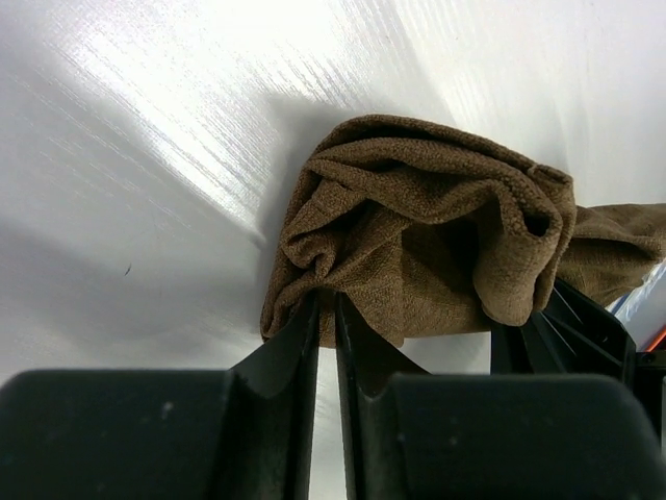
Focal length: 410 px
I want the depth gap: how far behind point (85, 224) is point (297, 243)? Approximately 1.2 inches.
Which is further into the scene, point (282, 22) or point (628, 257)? Farther: point (628, 257)
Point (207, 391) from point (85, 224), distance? approx 3.5 inches
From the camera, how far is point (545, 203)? Roughly 4.9 inches from the viewpoint.
